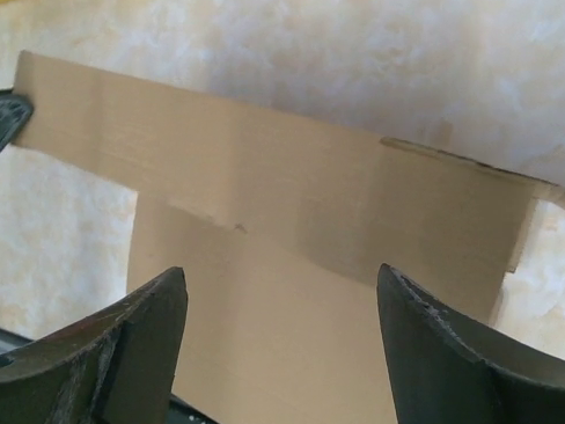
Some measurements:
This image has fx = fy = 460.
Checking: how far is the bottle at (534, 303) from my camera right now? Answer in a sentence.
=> This photo doesn't show any bottle.
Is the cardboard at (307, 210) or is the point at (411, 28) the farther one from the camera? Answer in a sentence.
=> The point at (411, 28) is the more distant one.
